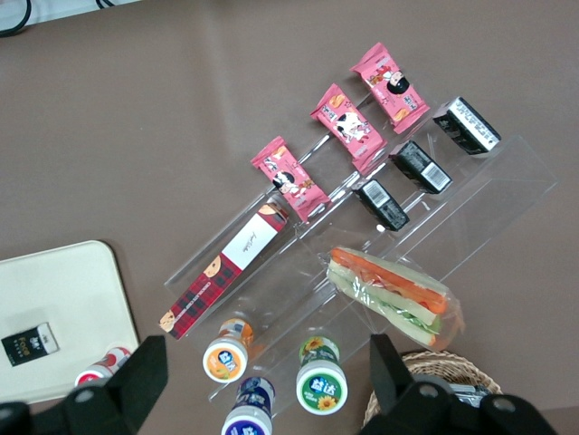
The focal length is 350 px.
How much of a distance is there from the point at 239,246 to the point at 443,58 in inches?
17.08

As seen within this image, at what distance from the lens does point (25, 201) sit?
24.03 inches

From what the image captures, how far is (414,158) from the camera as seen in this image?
1.403 feet

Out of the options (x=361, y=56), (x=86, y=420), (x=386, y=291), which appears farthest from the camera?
(x=361, y=56)

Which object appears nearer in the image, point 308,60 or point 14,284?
point 308,60

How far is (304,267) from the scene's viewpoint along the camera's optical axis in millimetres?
590

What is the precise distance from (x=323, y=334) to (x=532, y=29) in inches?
22.19

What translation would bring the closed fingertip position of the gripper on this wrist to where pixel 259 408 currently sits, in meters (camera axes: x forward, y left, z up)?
(0.243, 0.030, -0.165)

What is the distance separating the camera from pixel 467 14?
21.30 inches

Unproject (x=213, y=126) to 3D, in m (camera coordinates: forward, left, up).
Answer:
(0.581, 0.134, 0.153)

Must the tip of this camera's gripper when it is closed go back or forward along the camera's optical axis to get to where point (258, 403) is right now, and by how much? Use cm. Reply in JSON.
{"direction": "forward", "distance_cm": 25.3}

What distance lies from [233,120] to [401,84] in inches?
10.52

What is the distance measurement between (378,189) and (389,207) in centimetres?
2.7

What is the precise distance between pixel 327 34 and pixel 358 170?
223 mm

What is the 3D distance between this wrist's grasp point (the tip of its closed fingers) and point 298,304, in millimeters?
451

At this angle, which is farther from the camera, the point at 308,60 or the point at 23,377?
the point at 23,377

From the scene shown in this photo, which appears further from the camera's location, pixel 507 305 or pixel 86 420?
pixel 507 305

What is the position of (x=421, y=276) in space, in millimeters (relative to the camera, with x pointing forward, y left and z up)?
(386, -142, -65)

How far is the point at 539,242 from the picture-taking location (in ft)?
1.880

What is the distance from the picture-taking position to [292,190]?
51.6 cm

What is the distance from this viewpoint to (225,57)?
0.567 m

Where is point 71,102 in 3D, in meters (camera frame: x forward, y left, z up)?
(0.589, 0.378, 0.196)

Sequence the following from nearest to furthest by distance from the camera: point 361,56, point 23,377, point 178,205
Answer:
1. point 361,56
2. point 178,205
3. point 23,377

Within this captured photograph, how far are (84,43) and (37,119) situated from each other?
153mm

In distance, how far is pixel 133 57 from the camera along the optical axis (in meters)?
0.575

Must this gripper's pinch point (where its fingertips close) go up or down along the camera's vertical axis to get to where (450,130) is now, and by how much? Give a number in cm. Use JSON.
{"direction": "up", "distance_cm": 16.7}

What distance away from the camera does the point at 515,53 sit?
54.4cm
